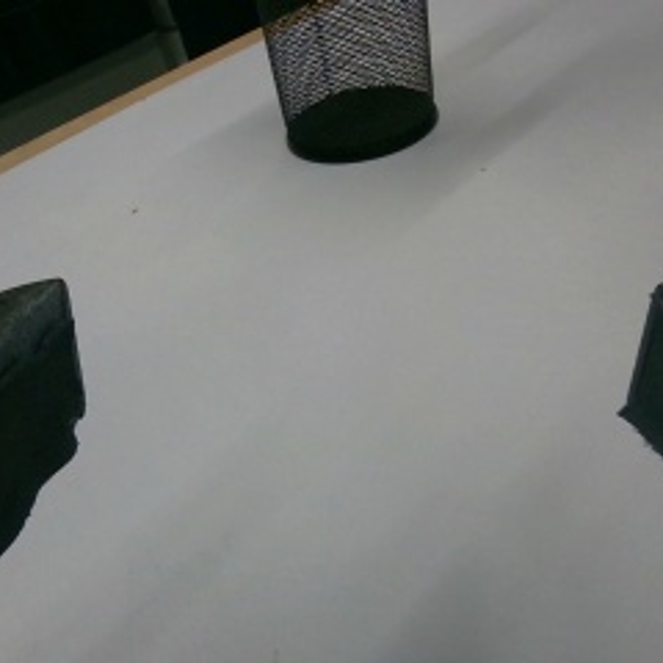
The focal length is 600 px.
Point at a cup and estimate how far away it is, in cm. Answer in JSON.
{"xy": [354, 75], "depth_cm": 29.2}
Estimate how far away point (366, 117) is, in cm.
30.8
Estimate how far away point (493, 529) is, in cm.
14.7
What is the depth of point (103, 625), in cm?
14.9
